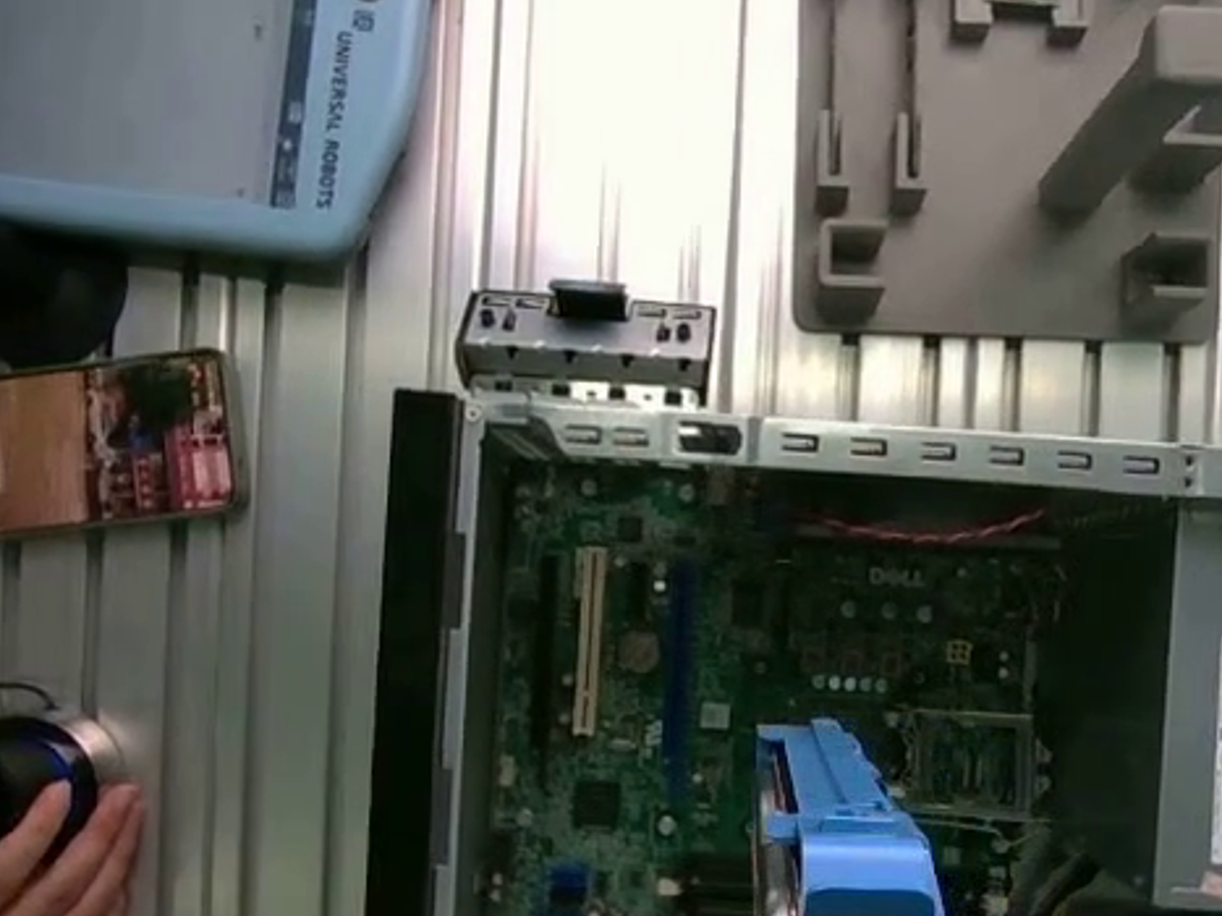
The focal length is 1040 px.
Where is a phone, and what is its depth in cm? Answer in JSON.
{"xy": [119, 438], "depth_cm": 48.0}
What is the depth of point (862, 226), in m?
0.457
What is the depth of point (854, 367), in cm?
50.4
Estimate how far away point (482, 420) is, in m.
0.331
